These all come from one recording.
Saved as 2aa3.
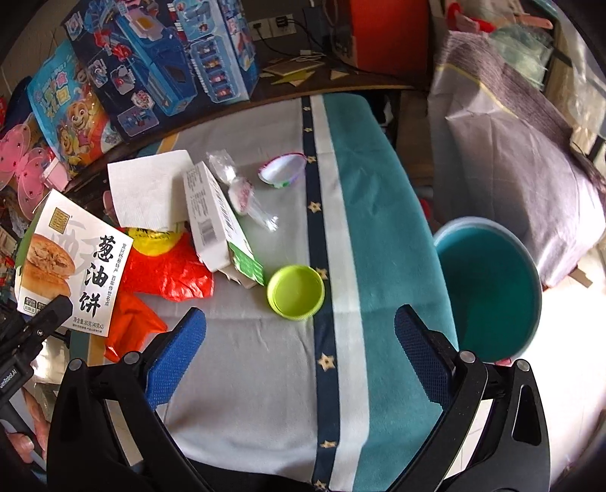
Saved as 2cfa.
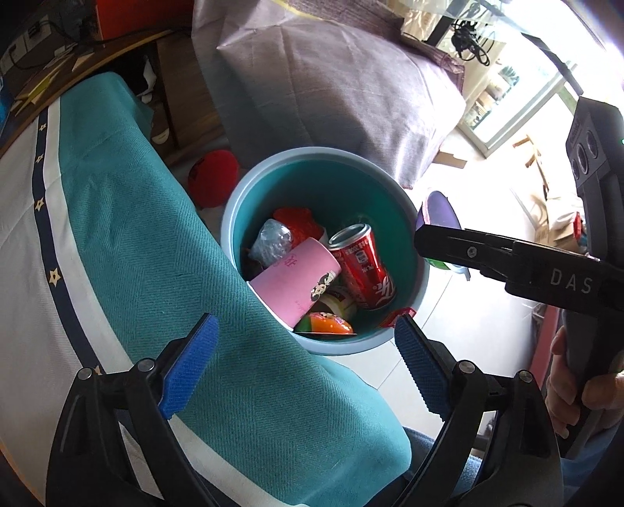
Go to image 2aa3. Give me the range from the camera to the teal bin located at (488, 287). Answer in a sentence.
The teal bin located at (488, 287) sits 13.7 inches from the camera.
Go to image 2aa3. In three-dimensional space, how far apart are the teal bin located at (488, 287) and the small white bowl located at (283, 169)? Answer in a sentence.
The direct distance between the teal bin located at (488, 287) and the small white bowl located at (283, 169) works out to 17.7 inches.
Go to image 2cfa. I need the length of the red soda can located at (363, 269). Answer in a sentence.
The real-world length of the red soda can located at (363, 269) comes to approximately 4.1 inches.
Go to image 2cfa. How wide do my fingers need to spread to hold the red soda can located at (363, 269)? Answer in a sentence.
The true width of the red soda can located at (363, 269) is 1.8 inches.
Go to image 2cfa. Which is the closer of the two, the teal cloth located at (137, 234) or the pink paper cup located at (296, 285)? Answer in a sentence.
Of the pink paper cup located at (296, 285) and the teal cloth located at (137, 234), the one nearer the lens is the teal cloth.
